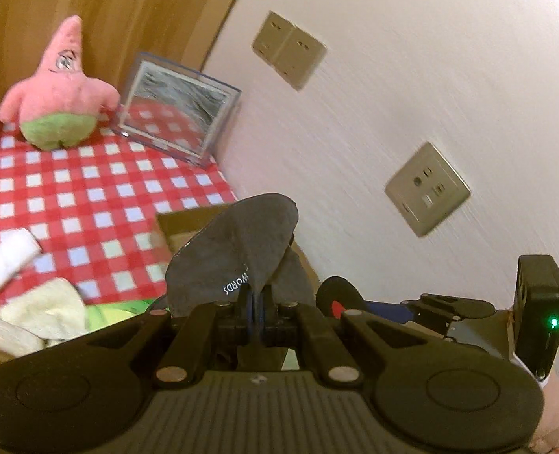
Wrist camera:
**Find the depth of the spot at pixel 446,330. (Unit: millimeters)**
Roughly 223 mm.

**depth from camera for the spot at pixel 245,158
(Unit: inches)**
It's about 22.6 in away.

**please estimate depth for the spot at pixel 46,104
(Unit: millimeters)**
338 mm.

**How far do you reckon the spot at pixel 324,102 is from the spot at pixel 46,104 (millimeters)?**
Roughly 459 mm in a straight line.

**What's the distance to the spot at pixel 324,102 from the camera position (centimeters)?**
Estimated at 41.9 cm.

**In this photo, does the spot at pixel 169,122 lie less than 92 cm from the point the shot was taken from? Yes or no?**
Yes

